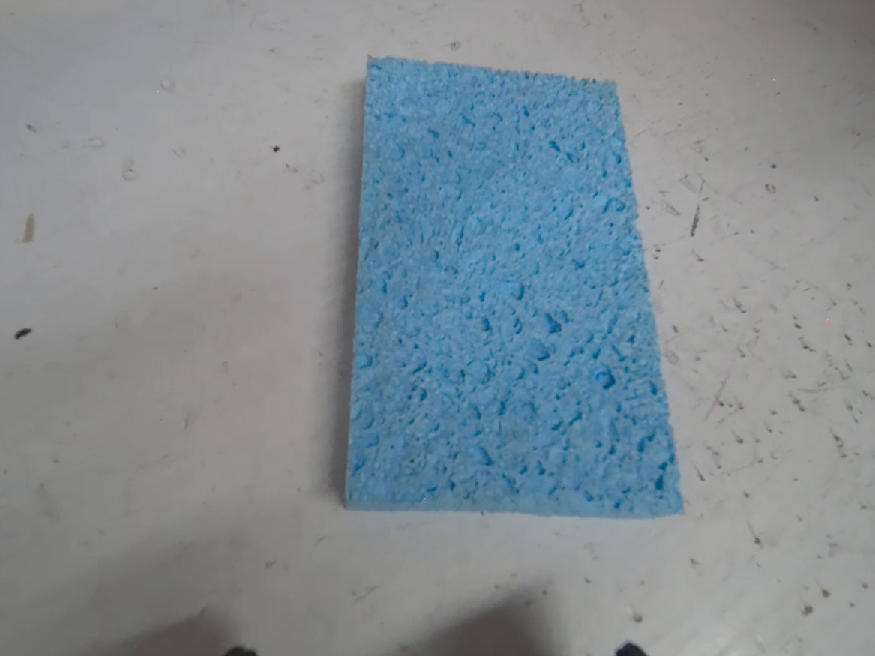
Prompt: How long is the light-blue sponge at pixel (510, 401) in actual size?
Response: 118 millimetres end to end.

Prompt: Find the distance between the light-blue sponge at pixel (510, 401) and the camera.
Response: The camera is 118 millimetres from the light-blue sponge at pixel (510, 401).

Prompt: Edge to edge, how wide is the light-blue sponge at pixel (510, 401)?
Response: roughly 74 millimetres

